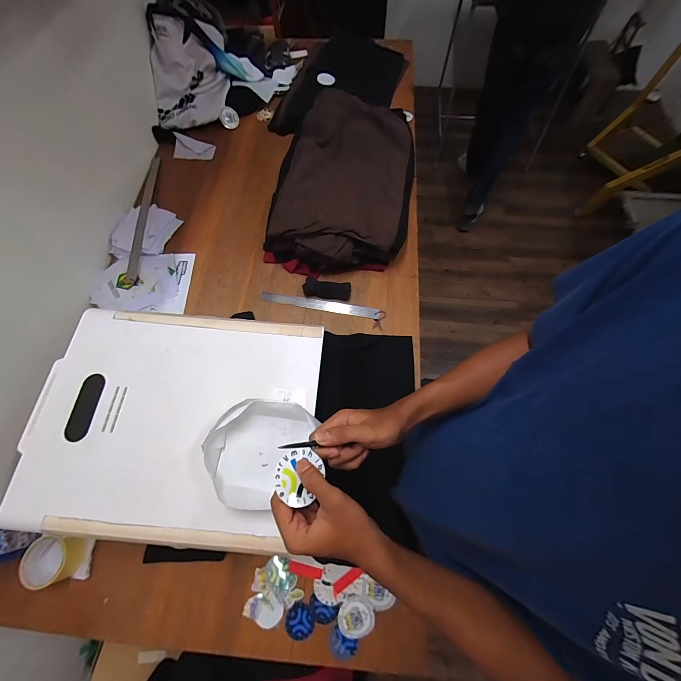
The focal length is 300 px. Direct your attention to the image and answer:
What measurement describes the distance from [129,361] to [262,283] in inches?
14.74

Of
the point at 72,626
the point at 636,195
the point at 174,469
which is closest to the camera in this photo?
the point at 174,469

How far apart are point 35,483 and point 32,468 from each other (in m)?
0.03

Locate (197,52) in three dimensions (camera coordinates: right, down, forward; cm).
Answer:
(-46.5, -93.3, 96.8)

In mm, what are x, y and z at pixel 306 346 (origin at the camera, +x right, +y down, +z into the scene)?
(-68, 12, 592)

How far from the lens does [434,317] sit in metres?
1.67

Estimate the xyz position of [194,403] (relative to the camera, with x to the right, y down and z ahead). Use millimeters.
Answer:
(-270, 116, 554)

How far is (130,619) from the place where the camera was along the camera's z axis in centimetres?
56.5

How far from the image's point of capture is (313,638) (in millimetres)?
559

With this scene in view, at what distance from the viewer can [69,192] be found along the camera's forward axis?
2.692 feet

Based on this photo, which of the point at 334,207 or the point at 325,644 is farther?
the point at 334,207

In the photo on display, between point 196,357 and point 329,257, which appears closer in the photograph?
point 196,357

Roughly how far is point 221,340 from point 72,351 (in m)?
0.29

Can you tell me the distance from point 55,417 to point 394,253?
80.6 cm

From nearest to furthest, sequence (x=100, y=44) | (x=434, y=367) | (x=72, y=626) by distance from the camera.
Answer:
(x=72, y=626) → (x=100, y=44) → (x=434, y=367)

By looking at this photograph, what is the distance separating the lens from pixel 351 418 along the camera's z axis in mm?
375

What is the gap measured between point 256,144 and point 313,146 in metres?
0.26

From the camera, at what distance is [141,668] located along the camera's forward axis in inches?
34.42

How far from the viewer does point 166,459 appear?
51.7cm

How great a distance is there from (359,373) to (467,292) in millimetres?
1257

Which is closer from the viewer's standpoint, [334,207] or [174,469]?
[174,469]

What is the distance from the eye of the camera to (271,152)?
98.0cm

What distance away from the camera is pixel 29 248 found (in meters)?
0.75
